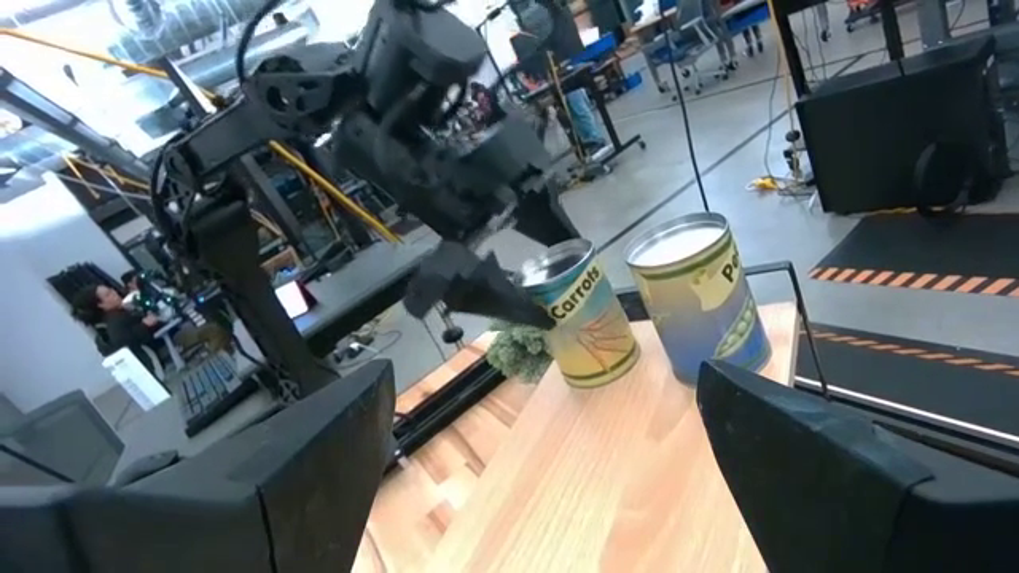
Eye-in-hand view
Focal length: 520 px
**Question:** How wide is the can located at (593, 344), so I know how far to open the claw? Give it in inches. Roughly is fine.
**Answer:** About 2 in.

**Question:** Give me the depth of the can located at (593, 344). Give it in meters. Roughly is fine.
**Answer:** Approximately 0.39 m.

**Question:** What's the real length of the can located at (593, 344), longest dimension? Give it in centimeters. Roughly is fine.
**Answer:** I make the can located at (593, 344) about 11 cm.

